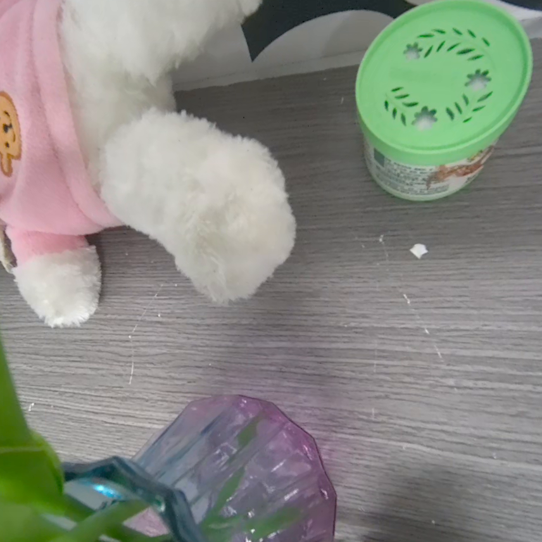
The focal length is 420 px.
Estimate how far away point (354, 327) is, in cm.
23.0
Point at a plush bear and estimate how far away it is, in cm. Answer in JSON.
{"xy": [88, 154], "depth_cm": 21.8}
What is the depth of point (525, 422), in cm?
19.6
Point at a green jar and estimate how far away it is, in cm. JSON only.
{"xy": [442, 78], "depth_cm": 18.1}
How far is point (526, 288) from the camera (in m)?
0.204
